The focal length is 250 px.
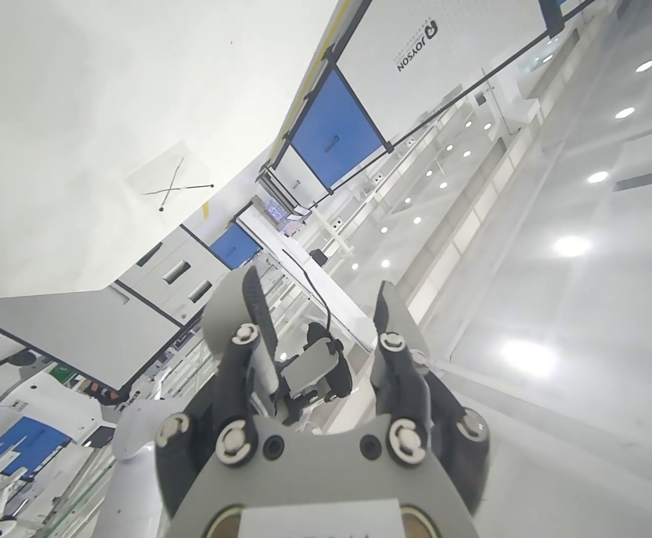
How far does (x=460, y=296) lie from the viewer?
3258 mm

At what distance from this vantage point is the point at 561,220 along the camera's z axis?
109.98 inches

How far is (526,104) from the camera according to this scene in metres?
3.610

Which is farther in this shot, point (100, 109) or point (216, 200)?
point (216, 200)

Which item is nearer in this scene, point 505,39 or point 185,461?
point 185,461

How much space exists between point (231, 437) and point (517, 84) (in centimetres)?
579.5

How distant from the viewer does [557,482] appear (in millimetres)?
1640

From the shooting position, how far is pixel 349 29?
187.8 centimetres

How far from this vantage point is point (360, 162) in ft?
8.806

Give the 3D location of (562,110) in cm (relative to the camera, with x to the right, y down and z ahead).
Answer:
(404.9, -290.9, 368.6)

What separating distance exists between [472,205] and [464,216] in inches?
7.92

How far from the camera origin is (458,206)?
4.114 metres

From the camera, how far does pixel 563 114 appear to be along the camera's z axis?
3.634 metres

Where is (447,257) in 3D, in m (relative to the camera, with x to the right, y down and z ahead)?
(1.941, -0.397, 3.567)

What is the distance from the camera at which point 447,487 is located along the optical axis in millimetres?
52

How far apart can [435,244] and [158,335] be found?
416.0cm

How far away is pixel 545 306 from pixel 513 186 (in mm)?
2280

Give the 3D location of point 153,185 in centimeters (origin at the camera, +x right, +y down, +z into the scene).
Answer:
(-26.1, -15.2, 35.6)

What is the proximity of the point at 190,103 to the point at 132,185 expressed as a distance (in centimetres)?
13.7

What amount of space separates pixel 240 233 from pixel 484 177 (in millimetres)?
4422

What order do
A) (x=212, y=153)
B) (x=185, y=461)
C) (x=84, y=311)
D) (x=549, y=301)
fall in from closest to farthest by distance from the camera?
1. (x=185, y=461)
2. (x=212, y=153)
3. (x=84, y=311)
4. (x=549, y=301)

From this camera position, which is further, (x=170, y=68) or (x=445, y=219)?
(x=445, y=219)

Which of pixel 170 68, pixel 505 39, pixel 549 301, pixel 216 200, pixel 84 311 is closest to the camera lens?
pixel 170 68
